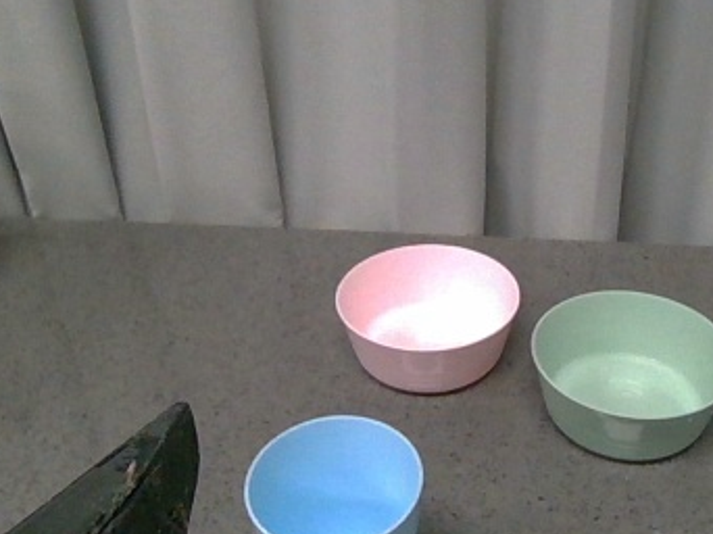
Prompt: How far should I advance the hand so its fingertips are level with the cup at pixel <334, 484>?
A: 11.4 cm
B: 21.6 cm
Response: B

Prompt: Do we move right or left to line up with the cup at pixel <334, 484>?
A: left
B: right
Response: A

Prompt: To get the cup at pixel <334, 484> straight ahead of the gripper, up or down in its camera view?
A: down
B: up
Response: A

